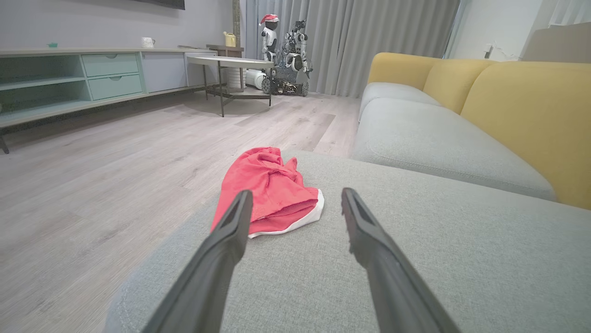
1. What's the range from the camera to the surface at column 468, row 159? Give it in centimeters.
~65.4 centimeters
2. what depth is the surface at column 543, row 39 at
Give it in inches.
~49.9 inches
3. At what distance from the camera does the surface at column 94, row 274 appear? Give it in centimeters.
~60.8 centimeters
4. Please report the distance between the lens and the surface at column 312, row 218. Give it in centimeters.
~32.0 centimeters
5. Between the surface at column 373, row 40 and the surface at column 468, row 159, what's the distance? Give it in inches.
~130.4 inches
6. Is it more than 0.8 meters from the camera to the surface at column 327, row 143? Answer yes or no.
yes
